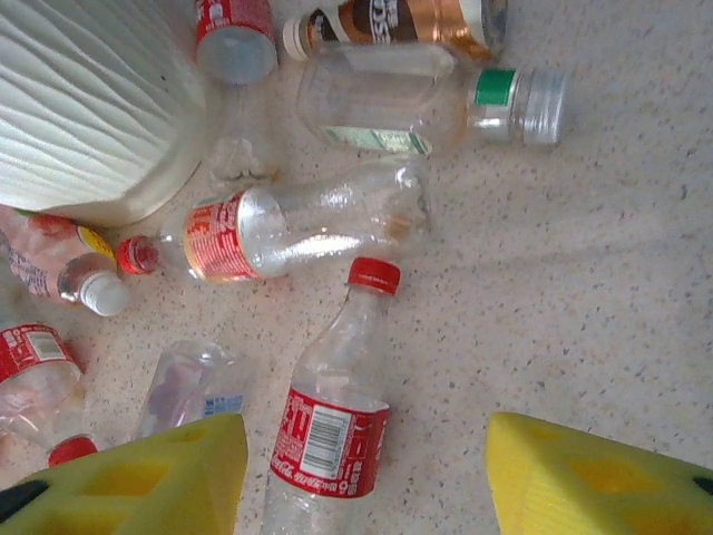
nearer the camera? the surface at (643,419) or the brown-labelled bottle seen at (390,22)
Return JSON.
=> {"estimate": "surface at (643,419)"}
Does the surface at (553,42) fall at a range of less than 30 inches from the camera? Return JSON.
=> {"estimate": true}
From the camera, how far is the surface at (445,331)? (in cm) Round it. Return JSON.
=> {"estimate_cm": 27}
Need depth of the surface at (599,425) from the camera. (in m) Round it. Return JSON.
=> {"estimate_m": 0.23}
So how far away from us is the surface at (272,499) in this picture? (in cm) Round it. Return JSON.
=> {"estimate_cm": 23}
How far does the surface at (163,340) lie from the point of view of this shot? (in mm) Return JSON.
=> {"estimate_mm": 356}
